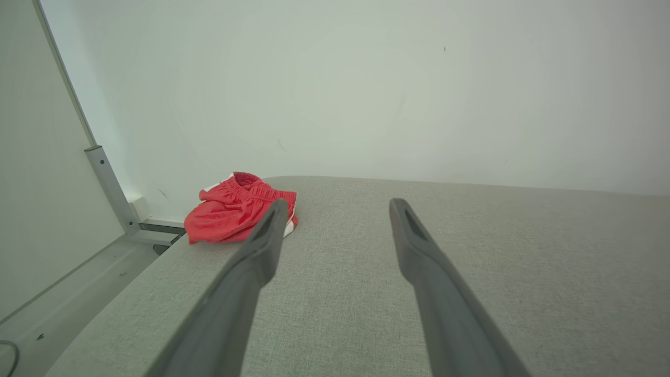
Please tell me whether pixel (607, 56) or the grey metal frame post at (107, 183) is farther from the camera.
Probably the grey metal frame post at (107, 183).
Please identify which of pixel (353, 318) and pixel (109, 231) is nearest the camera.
Pixel (353, 318) is closer to the camera.
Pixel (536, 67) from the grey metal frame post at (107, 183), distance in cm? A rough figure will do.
The distance is about 119 centimeters.
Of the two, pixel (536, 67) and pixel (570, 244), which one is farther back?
That would be pixel (536, 67).
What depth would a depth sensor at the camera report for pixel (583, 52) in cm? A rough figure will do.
Roughly 49 centimeters from the viewpoint.
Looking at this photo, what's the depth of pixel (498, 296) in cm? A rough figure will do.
Close to 25 centimeters.
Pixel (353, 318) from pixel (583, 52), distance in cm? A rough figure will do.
That's roughly 69 centimeters.
